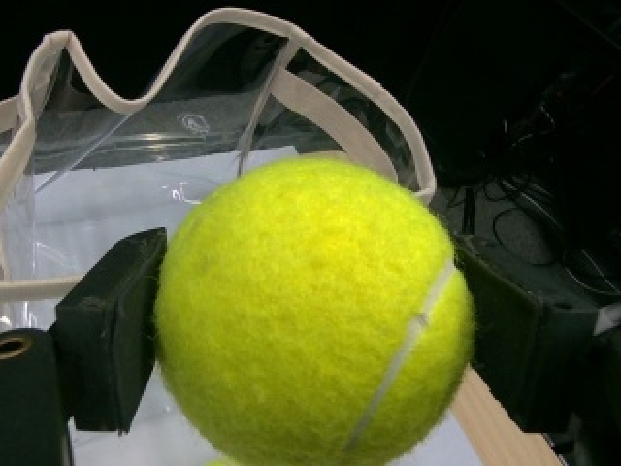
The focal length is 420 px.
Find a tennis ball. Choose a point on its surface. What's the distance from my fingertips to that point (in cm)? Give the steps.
Where the fingertips would meet: pixel (302, 256), depth: about 11.2 cm
Tennis ball: pixel (313, 303), depth: about 6.7 cm
Ahead = object depth - fingertip depth = 6.7 - 11.2 = -4.5 cm
Right of the fingertips: about -0.2 cm
Down from the fingertips: about 0.5 cm
Distance = sqrt(ahead^2 + right^2 + down^2) = sqrt((-4.5)^2 + (-0.2)^2 + 0.5^2) = 4.5 cm
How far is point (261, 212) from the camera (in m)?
0.076
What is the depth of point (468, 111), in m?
1.456
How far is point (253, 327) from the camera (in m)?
0.069
